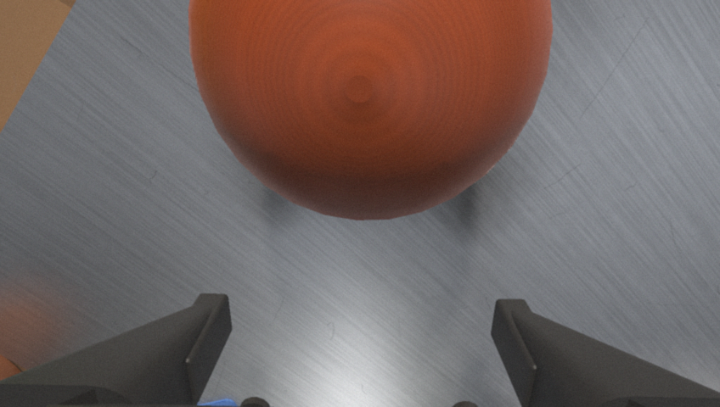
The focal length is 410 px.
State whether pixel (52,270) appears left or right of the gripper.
left
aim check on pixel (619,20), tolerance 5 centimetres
Nope
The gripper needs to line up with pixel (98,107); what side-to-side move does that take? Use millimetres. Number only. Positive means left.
81
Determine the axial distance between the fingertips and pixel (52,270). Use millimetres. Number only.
35
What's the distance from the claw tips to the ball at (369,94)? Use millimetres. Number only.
82
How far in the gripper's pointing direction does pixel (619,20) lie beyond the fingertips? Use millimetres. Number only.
18
